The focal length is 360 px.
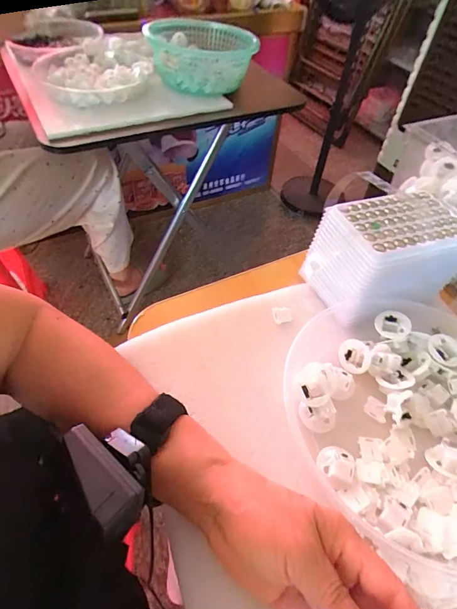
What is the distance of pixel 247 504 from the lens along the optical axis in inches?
8.91

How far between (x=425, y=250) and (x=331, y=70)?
2602 millimetres

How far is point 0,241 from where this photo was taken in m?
0.841

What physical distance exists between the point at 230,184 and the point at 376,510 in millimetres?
1494

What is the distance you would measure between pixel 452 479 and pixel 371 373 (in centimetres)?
10.3

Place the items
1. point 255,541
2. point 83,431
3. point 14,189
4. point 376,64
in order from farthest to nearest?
1. point 376,64
2. point 14,189
3. point 83,431
4. point 255,541

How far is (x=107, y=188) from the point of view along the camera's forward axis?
0.983m

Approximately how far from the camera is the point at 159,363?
13.73 inches

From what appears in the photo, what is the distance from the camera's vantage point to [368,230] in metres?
0.353

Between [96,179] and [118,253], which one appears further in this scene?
[118,253]

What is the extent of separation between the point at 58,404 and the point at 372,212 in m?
0.341

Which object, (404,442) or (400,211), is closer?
(404,442)

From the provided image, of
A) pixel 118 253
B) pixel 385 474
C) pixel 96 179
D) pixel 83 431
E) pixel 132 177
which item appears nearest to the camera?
pixel 83 431

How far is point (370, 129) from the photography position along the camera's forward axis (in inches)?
83.01

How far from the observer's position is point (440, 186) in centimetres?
42.2

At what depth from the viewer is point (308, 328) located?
1.132ft

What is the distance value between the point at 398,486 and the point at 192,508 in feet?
0.535

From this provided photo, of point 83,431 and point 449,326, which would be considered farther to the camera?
point 449,326

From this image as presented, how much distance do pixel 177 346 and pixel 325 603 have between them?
0.224m

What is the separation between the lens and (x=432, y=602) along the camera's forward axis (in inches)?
9.41

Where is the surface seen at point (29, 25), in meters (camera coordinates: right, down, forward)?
(-0.530, -0.744, 0.969)

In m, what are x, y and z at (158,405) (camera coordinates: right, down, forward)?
(-0.053, 0.077, 0.277)

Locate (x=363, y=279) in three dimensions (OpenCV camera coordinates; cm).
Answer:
(13.0, -2.4, 34.9)
